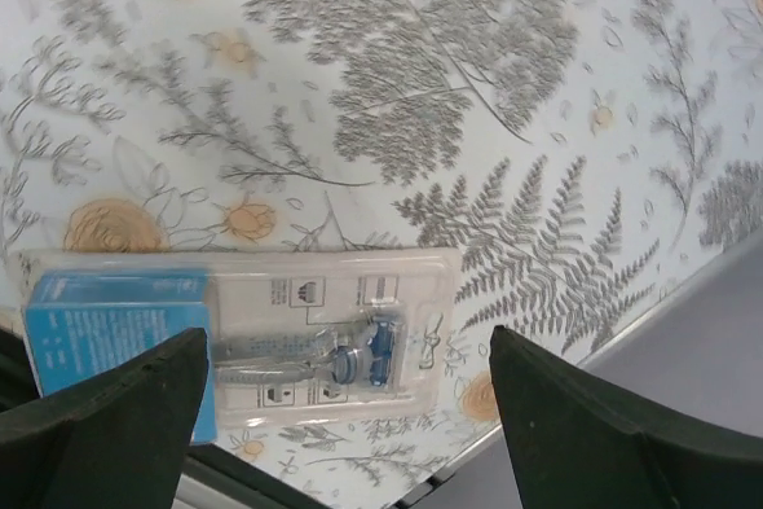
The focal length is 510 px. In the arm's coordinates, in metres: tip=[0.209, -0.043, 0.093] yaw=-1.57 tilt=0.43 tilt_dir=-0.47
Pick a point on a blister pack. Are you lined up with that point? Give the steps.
Blister pack: at (323, 320)
Spot straight below the gripper: (308, 215)
Offset right in the image ≈ 0.005 m
Offset up in the image ≈ -0.057 m
Image right, in the arm's axes = (cos(yaw), sin(yaw)) = (cos(-1.57), sin(-1.57)) = (0.001, -1.000)
Image up, in the arm's axes = (-sin(yaw), cos(yaw)) = (1.000, 0.001)
Move = offset right × image right + offset up × image up = 0.005 × (0.001, -1.000) + (-0.057) × (1.000, 0.001) = (-0.057, -0.005) m
Goal = tip + move = (0.209, -0.043) + (-0.057, -0.005) = (0.152, -0.048) m
Length of the move = √((-0.057)² + (-0.005)²) = 0.057 m
Lined up (within 0.02 m)? 0.057 ≥ 0.02, so no
